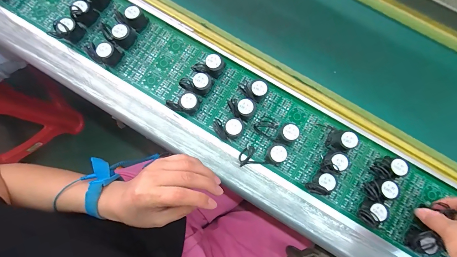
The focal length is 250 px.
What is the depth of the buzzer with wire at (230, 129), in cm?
33.3
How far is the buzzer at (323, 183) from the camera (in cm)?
31.8
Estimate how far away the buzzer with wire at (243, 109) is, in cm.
33.8
